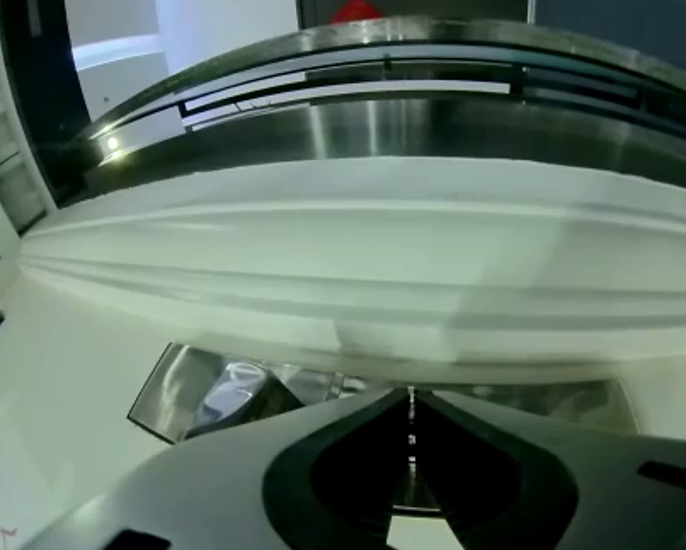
**Question:** does the spot at (373, 370) sit closer to the lens than the spot at (171, 252) does
Return a boolean.
**Answer:** true

**Question:** Give the depth of the spot at (266, 147) relative to the camera. Use cm. A rough figure will do.
**Answer:** 42

**Question:** Quick one: depth of the spot at (339, 380) in cm? A rough figure will do.
**Answer:** 15

